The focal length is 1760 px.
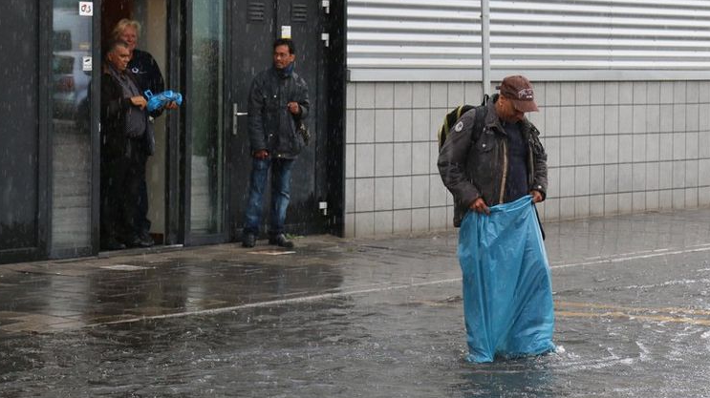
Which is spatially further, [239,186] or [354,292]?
[239,186]

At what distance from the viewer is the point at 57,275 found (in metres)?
13.5

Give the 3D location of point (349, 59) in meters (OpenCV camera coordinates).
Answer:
(-0.05, -1.29, 16.25)

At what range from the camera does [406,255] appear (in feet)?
49.5

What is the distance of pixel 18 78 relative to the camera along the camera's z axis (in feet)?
45.3

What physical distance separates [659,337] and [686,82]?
9.91 metres

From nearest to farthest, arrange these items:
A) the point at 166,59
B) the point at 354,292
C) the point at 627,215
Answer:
1. the point at 354,292
2. the point at 166,59
3. the point at 627,215

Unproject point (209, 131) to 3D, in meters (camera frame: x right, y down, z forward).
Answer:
(-1.27, -0.59, 15.46)

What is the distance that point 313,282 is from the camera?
43.4ft

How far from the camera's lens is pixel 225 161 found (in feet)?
50.9

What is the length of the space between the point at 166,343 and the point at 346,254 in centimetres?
487

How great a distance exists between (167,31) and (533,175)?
589cm

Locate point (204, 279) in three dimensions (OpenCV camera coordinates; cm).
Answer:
(-114, 61, 1334)

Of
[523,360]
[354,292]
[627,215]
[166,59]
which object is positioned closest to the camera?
[523,360]

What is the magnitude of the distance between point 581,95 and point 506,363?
30.3 feet

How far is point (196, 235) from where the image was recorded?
15404mm

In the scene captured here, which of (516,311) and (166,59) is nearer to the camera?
(516,311)

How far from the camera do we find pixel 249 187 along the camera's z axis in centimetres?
1548

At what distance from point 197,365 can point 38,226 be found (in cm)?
486

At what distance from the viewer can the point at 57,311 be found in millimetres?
11590

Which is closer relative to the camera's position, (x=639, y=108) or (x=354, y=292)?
(x=354, y=292)

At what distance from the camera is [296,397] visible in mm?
8596

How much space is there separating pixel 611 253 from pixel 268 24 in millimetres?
3655
